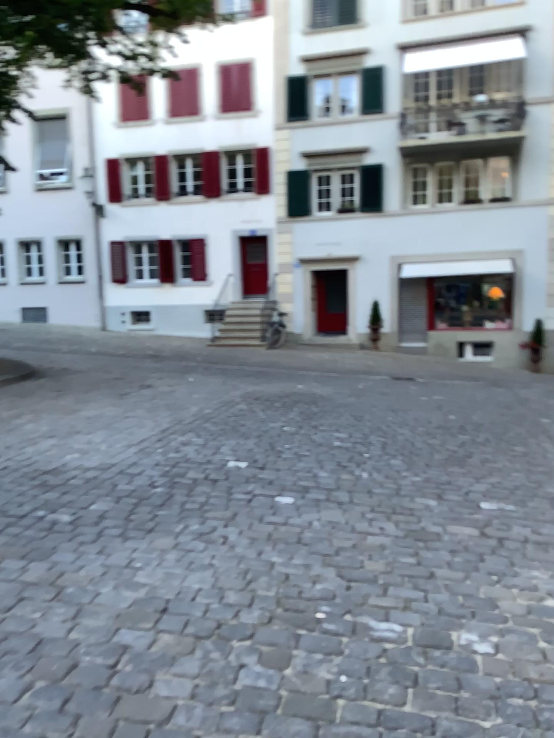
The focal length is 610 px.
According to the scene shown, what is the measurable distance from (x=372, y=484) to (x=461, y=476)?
0.76 metres

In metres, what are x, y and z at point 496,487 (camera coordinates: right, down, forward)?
(1.59, 0.91, 4.40)

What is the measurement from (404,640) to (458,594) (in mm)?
511

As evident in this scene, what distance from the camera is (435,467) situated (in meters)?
4.89

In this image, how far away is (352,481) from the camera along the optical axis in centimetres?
450

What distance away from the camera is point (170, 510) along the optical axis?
12.4 feet

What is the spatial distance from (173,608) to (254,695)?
656mm

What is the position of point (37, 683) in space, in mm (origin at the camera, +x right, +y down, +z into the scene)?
(-804, 1088, 2062)

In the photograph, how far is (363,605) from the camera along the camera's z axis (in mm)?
2643

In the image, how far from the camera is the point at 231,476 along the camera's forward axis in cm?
457

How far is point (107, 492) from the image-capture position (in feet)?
13.3

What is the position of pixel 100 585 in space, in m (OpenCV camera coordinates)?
(-0.79, 1.02, 2.77)

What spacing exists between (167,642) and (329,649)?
61cm

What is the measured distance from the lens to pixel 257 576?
114 inches

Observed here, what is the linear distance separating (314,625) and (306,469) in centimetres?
231

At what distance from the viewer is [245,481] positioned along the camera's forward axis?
4.44 m

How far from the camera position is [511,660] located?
2.26 meters
